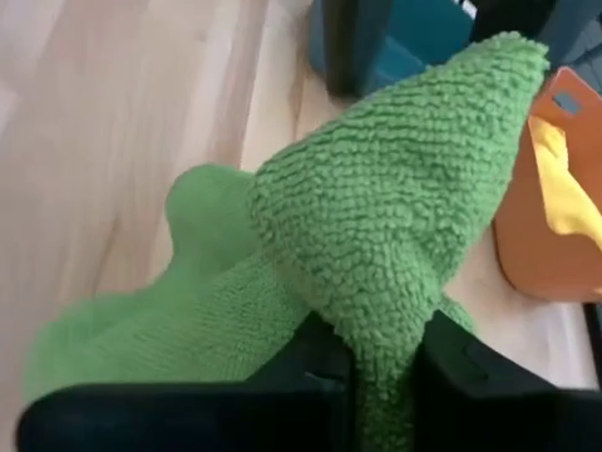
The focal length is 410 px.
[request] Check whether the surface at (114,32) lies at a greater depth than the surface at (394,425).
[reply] yes
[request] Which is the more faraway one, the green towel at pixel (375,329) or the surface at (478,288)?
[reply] surface at (478,288)
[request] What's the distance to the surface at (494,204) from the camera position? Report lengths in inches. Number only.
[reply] 3.3
